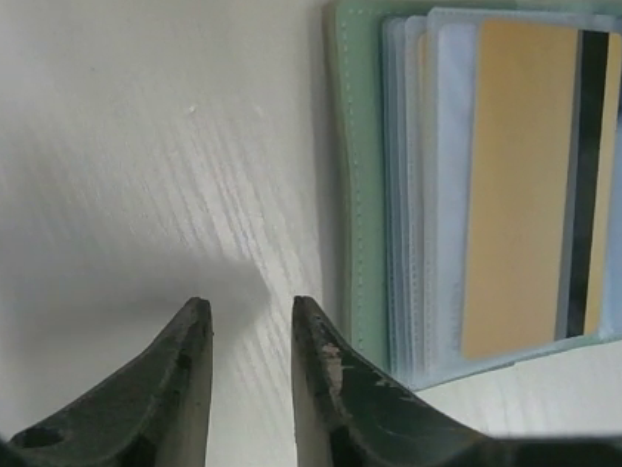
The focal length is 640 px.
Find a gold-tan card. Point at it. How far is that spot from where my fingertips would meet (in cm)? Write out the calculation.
Where the fingertips would meet: at (249, 312), depth: about 14.9 cm
Gold-tan card: at (545, 67), depth: about 16.4 cm
Forward = object depth - fingertip depth = 16.4 - 14.9 = 1.5 cm
Right of the fingertips: about 7.6 cm
Down from the fingertips: about -6.1 cm
Straight-line distance = sqrt(forward^2 + right^2 + down^2) = sqrt(1.5^2 + 7.6^2 + (-6.1)^2) = 9.9 cm
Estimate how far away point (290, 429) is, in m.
0.169
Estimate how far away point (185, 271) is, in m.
0.153
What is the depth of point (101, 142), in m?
0.142
